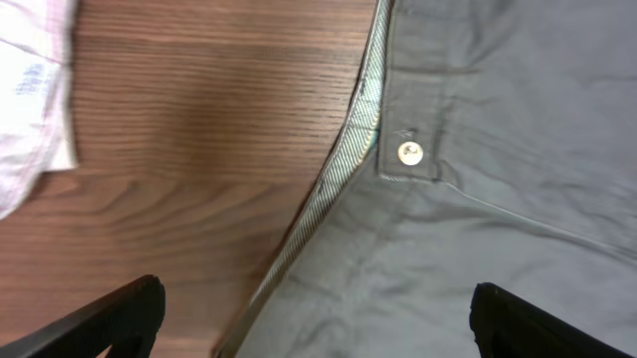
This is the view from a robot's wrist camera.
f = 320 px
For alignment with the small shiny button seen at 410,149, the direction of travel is right.
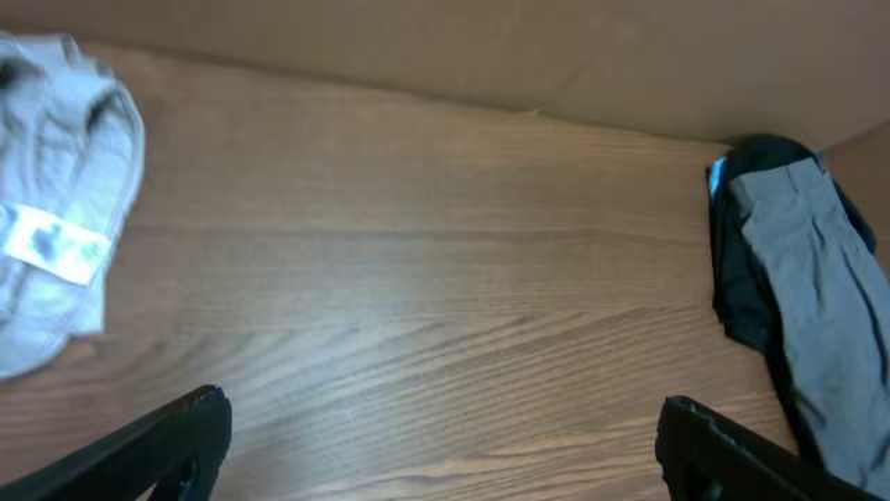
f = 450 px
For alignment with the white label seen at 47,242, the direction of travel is left.
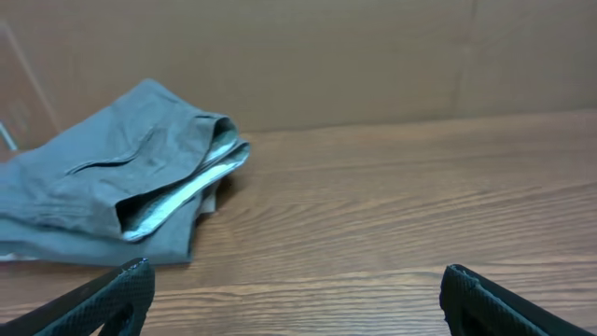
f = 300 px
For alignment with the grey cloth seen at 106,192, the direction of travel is left.
